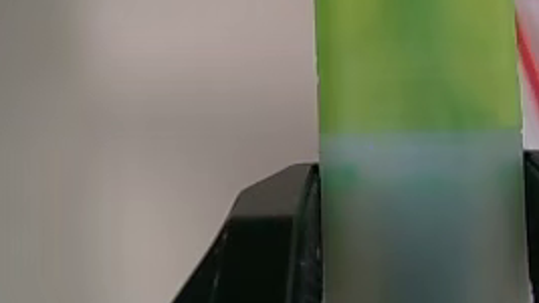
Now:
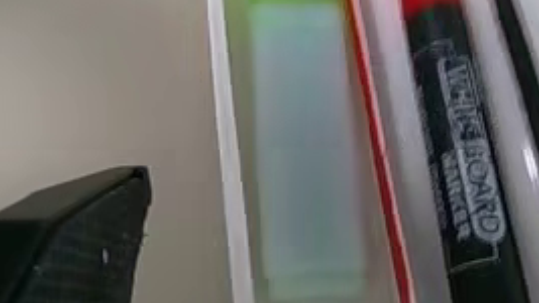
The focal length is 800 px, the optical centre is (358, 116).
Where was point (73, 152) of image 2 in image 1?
hidden
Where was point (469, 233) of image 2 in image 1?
out of view
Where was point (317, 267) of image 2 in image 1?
out of view
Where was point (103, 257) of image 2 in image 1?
on the gripper
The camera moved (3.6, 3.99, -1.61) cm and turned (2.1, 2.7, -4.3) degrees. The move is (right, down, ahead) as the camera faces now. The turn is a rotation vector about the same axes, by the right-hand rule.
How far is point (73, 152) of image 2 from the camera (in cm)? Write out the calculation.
Match in image 1: hidden, so can't triangulate
Estimated depth ≈ 21.3 cm
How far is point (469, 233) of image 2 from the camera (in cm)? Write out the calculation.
Match in image 1: out of view, so can't triangulate
Estimated depth ≈ 19.4 cm
